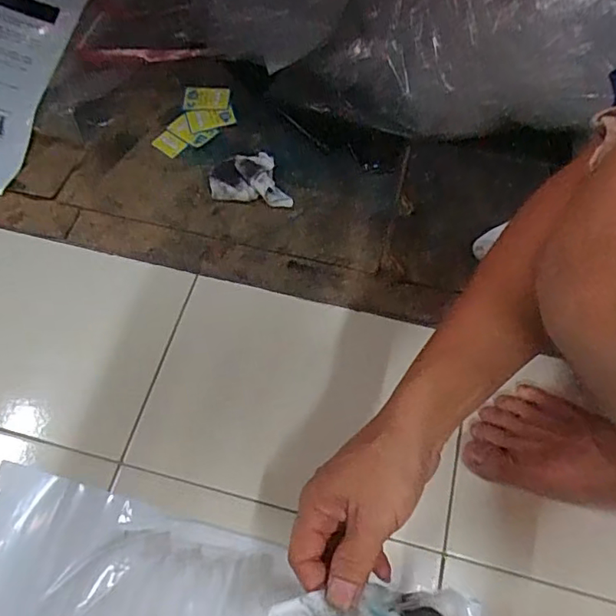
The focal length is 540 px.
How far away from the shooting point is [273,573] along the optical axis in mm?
455

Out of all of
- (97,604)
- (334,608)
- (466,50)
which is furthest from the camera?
(466,50)

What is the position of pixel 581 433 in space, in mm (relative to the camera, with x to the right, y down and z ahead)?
(235, 108, 464)

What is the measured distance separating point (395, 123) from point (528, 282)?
0.380 metres

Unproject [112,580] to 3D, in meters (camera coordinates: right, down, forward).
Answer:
(-0.166, 0.231, 0.448)

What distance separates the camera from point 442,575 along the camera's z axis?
453mm

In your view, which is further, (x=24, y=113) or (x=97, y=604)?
(x=24, y=113)

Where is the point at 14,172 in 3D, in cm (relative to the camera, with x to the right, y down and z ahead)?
(-35.5, -16.4, 65.0)

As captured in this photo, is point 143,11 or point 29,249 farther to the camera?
point 143,11

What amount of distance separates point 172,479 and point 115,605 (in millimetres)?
109

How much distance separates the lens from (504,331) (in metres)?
0.336

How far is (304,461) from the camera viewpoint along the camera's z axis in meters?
0.497

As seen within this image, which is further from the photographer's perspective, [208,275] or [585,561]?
[208,275]

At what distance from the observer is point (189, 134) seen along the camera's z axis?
67.4 cm

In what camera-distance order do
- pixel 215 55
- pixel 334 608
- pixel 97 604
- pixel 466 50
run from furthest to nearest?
pixel 215 55 > pixel 466 50 > pixel 97 604 > pixel 334 608

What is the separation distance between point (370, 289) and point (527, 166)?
218 millimetres

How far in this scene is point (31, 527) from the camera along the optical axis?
46.9cm

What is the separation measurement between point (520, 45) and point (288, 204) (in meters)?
0.288

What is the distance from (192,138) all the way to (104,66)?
15.6 cm

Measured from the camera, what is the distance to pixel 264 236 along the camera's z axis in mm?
607

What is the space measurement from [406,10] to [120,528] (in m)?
0.606

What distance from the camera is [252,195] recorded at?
0.623m

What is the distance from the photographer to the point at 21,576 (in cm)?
45.4
